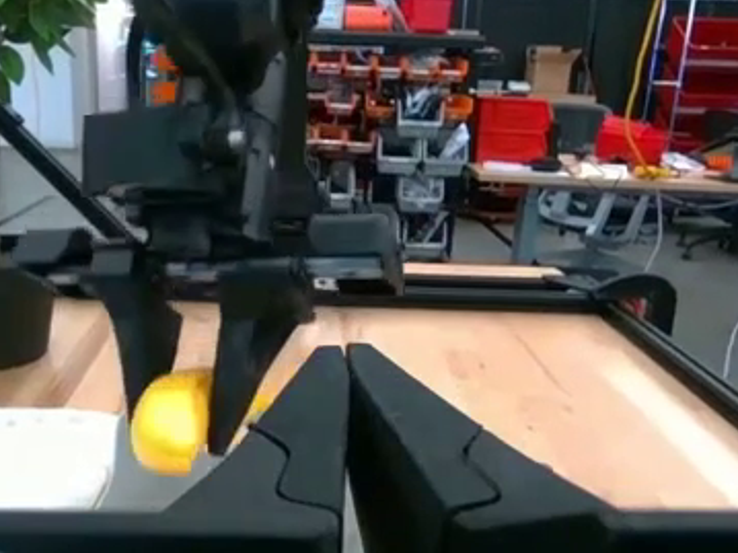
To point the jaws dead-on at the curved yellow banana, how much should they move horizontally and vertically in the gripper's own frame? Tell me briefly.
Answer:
51 mm to the left and 94 mm down.
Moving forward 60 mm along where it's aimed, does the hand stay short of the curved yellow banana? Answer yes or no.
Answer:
yes
